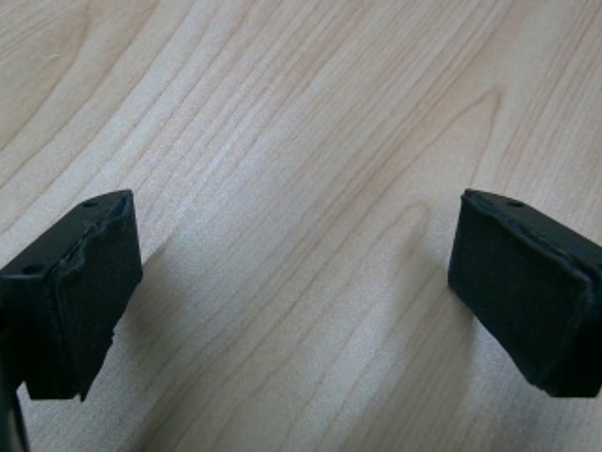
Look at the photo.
Guess how far the spot at (100,142) is from the lens. Measure in cm. Round it. -> 12 cm
I'd like to know which is nearer the camera: the spot at (305,66) or the spot at (19,208). -> The spot at (19,208)
Can you tell how far the spot at (497,296) is from the camera (cm)? Round it. -> 8 cm
the depth at the spot at (239,226) (cm)? Round it. -> 11 cm
Distance of the spot at (305,161) from the lens (cm)? Round it. -> 12 cm
Could you tell me how far apart the spot at (172,161) and the spot at (19,208) really are (cm)? Round it. -> 4 cm
how far is the spot at (239,226) from the spot at (100,142) in real life
Measure in cm. Round it. -> 5 cm
I'd like to know the distance between the spot at (497,296) and the spot at (305,161). Measure in cm. Round it. -> 6 cm
